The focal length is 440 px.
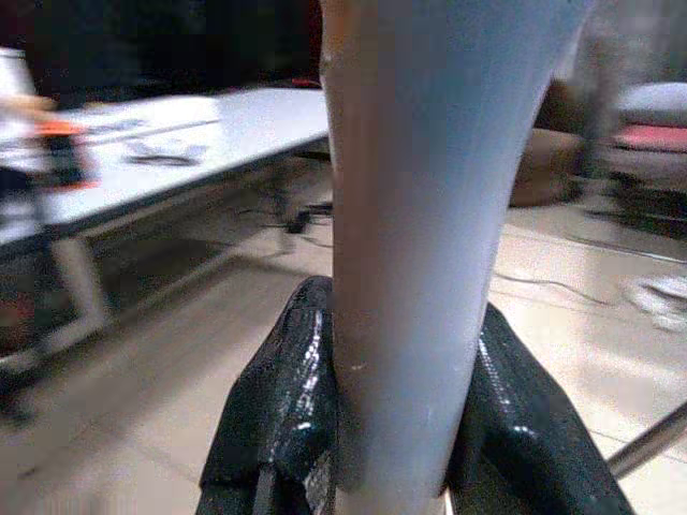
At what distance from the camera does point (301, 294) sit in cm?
8.1

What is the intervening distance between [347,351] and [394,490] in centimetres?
2.7

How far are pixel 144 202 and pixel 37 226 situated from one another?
0.445 feet

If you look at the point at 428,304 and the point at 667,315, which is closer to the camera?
the point at 428,304

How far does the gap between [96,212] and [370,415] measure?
1.905ft

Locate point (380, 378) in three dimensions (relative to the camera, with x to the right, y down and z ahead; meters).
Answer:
(0.004, 0.016, 0.059)

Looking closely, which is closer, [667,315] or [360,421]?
[360,421]

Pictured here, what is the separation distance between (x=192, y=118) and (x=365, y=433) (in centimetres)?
98.1

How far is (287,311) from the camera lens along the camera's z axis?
0.078 meters

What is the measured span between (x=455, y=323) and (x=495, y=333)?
1.8 centimetres

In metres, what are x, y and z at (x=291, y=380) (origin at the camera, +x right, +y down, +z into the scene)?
(-0.008, 0.017, 0.060)

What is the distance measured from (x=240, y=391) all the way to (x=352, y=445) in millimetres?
20

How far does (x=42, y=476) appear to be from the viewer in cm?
86.0

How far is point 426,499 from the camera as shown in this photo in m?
0.091

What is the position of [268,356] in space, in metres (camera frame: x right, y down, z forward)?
(-0.012, 0.015, 0.067)

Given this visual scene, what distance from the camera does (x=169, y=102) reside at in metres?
0.915

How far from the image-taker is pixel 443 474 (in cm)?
7.5

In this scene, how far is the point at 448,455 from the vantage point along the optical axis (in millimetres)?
69

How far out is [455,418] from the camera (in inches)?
2.55

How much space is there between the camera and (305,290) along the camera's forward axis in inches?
3.16
